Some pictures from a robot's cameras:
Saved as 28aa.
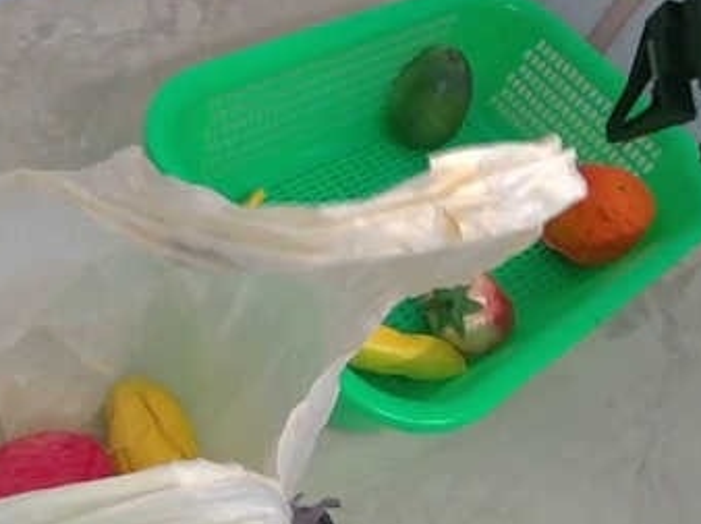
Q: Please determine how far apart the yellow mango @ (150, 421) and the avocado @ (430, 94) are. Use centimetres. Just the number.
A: 32.8
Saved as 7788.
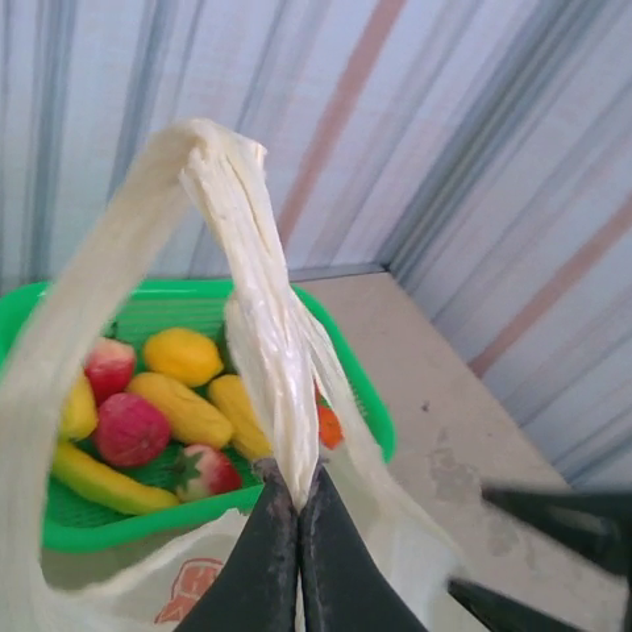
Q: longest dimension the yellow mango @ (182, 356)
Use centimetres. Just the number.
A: 8.8
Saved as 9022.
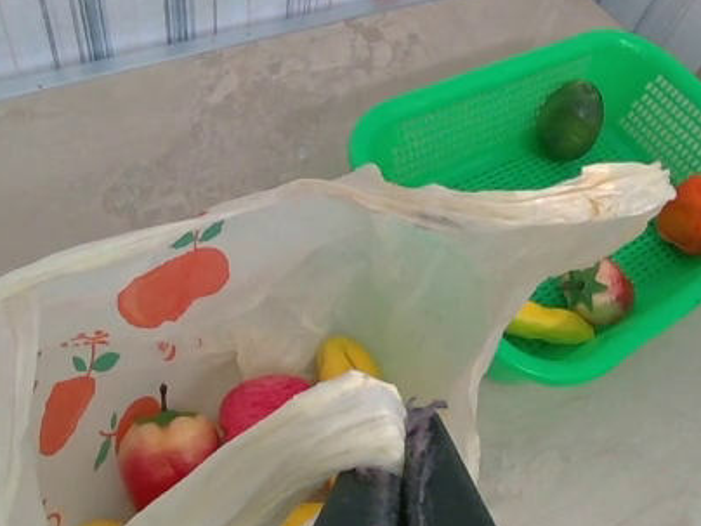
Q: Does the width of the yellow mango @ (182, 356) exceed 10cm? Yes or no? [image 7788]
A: no
